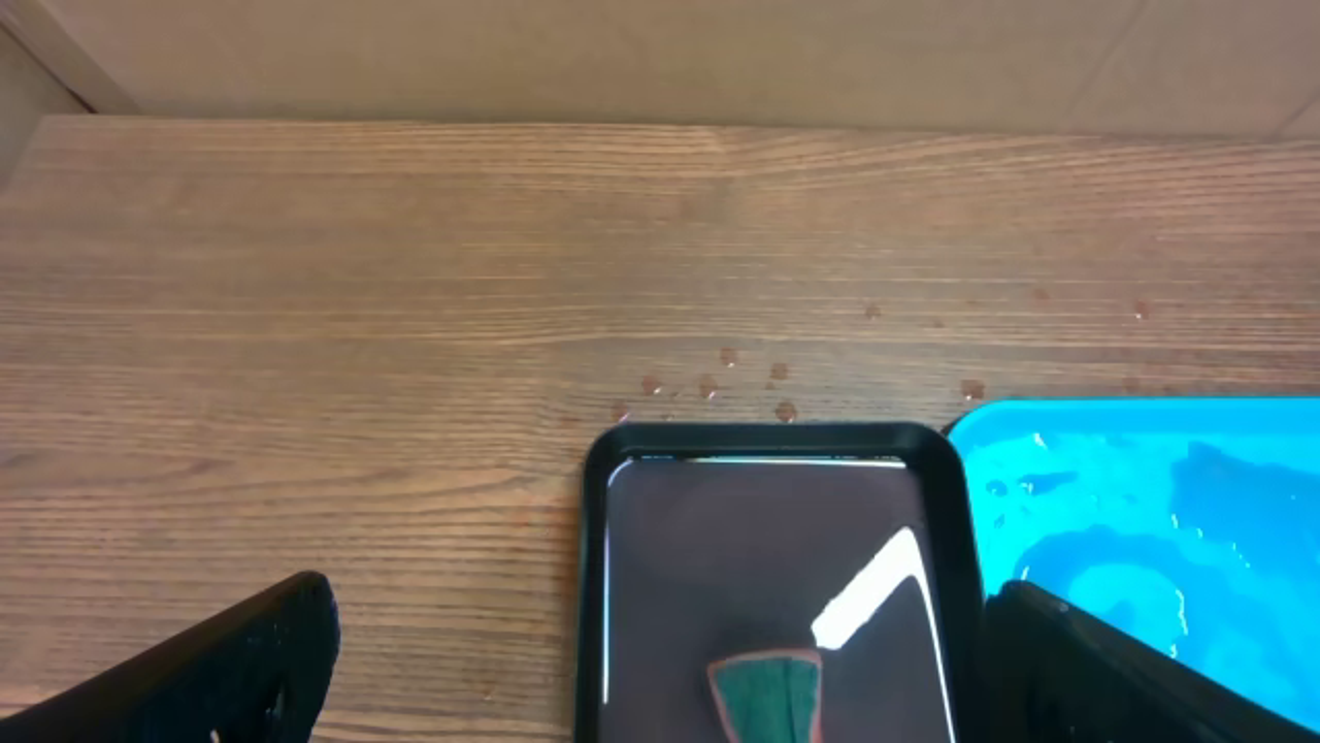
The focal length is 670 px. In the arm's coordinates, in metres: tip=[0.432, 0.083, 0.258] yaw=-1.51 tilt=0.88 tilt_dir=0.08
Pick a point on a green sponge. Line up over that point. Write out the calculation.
Green sponge: pixel (768, 698)
Where the gripper would land: (666, 655)
Error right in the picture: about 0.045 m
Error up in the picture: about -0.018 m
Picture right, in the arm's axes = (cos(yaw), sin(yaw)) = (cos(-1.51), sin(-1.51)) = (0.061, -0.998)
Picture up, in the arm's axes = (-sin(yaw), cos(yaw)) = (0.998, 0.061)
Move = error right * picture right + error up * picture up = 0.045 * (0.061, -0.998) + (-0.018) * (0.998, 0.061) = (-0.015, -0.046) m
New position = tip + move = (0.432, 0.083) + (-0.015, -0.046) = (0.417, 0.037) m
Distance to move = sqrt((-0.015)^2 + (-0.046)^2) = 0.048 m
Lined up to begin with (within 0.02 m)? 0.048 >= 0.02, so no
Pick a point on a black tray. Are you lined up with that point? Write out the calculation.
Black tray: pixel (661, 514)
Where the gripper would land: (666, 655)
Error right in the picture: about -0.004 m
Error up in the picture: about 0.070 m
Picture right, in the arm's axes = (cos(yaw), sin(yaw)) = (cos(-1.51), sin(-1.51)) = (0.061, -0.998)
Picture up, in the arm's axes = (-sin(yaw), cos(yaw)) = (0.998, 0.061)
Move = error right * picture right + error up * picture up = -0.004 * (0.061, -0.998) + 0.070 * (0.998, 0.061) = (0.070, 0.008) m
New position = tip + move = (0.432, 0.083) + (0.070, 0.008) = (0.502, 0.091) m
Distance to move = sqrt(0.070^2 + 0.008^2) = 0.070 m
Lined up (within 0.02 m)? 0.070 >= 0.02, so no
